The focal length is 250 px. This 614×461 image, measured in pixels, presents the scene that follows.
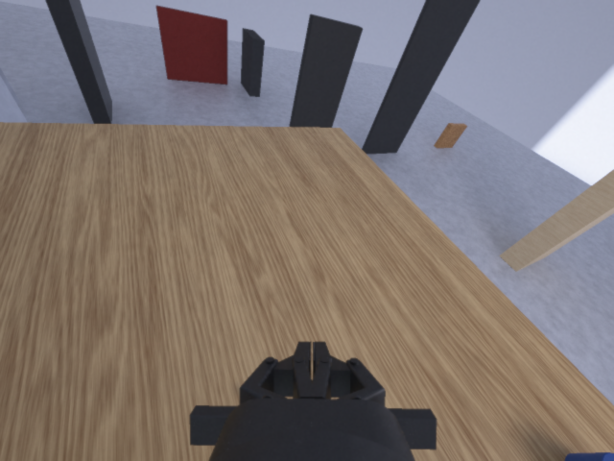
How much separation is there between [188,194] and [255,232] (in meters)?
0.170

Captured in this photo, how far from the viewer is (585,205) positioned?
49.45 inches

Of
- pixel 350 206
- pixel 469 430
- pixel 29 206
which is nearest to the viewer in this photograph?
pixel 469 430

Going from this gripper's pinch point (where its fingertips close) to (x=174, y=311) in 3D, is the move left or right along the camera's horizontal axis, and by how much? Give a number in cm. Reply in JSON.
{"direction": "left", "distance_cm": 19.6}

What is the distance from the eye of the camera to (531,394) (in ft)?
1.312

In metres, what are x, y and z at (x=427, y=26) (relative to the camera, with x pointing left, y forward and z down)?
(-0.761, 1.558, -1.288)

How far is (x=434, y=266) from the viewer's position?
547mm

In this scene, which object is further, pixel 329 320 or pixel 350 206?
pixel 350 206

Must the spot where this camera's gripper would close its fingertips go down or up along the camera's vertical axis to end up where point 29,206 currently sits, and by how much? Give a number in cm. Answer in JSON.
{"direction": "up", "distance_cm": 11.5}

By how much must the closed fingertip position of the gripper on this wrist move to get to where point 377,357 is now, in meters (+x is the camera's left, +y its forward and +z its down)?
(-0.106, 0.229, 0.121)

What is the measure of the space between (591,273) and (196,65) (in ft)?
11.858

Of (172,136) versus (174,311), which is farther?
(172,136)

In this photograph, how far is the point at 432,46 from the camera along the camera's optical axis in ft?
5.508

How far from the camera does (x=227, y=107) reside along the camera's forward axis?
7.188 ft

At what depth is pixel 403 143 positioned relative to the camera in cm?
256.4

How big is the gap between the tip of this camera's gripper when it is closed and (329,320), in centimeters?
26.5

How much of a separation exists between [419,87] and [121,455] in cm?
236.2

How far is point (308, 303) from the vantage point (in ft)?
1.366

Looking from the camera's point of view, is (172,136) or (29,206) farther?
(172,136)

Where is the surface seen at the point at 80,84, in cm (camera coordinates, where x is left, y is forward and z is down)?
(129.5, 140.7, -83.5)

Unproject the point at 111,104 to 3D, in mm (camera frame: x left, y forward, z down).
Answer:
(1394, 1760, -901)

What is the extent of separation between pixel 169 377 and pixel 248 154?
53.8 cm

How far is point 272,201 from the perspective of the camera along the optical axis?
0.568 metres

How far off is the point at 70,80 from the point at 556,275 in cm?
377.6

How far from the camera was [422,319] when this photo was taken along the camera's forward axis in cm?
44.7

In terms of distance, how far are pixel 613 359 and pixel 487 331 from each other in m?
1.571

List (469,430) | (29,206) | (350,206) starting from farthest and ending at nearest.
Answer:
1. (350,206)
2. (29,206)
3. (469,430)
